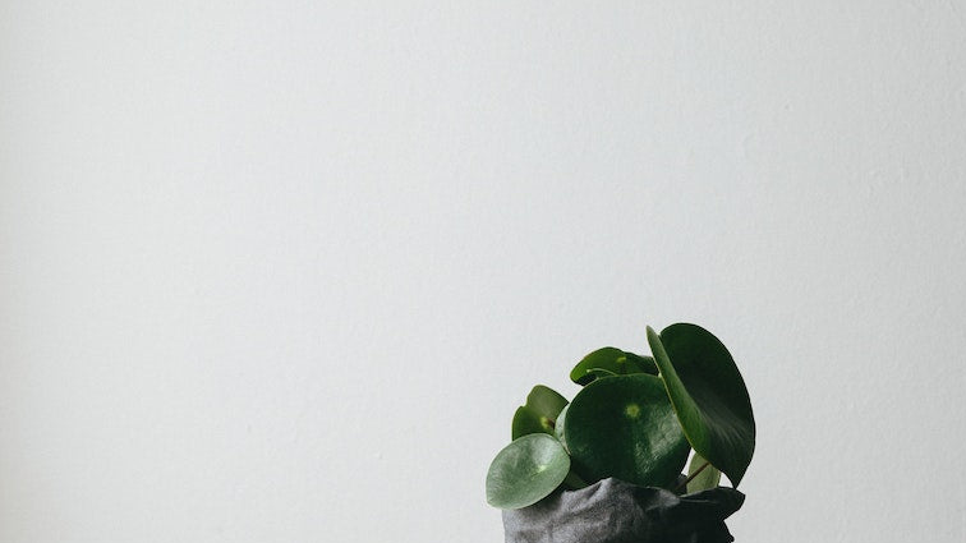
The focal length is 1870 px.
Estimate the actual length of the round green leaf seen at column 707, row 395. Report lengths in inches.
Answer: Somewhere around 3 in.
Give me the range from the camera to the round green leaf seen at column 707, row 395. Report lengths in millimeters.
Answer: The depth is 1002 mm.
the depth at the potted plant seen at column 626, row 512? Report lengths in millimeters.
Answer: Roughly 952 mm.
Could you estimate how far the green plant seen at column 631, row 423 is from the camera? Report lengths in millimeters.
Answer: Looks like 980 mm.
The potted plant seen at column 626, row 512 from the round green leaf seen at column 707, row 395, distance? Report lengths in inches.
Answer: Estimated: 3 in.
